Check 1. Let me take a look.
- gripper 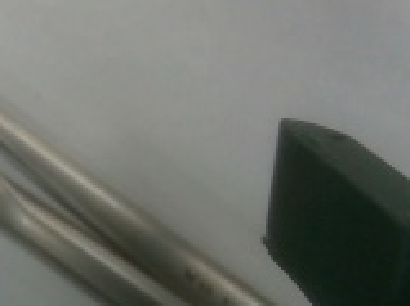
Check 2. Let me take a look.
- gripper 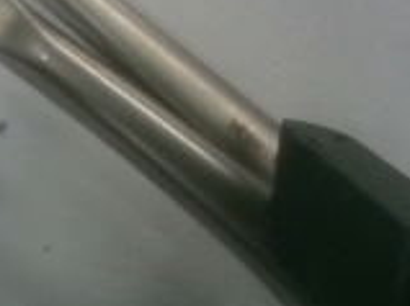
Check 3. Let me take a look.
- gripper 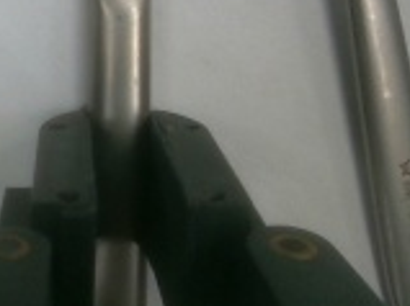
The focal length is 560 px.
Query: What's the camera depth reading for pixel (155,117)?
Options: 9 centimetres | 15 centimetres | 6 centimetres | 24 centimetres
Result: 9 centimetres
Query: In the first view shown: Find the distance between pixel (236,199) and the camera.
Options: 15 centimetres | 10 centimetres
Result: 15 centimetres
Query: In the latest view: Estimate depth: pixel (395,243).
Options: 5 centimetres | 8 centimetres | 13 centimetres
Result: 13 centimetres
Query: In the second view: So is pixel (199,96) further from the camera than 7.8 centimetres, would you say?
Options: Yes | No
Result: Yes
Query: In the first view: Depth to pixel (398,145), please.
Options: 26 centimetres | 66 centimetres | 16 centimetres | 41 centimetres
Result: 16 centimetres
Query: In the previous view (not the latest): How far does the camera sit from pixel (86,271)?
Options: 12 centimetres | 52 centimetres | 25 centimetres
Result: 12 centimetres
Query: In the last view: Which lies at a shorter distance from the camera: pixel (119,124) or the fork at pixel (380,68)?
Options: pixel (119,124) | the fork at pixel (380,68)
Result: pixel (119,124)
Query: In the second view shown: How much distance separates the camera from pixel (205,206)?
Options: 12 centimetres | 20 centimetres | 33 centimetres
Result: 12 centimetres
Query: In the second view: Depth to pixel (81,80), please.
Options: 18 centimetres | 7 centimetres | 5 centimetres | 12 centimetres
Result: 12 centimetres
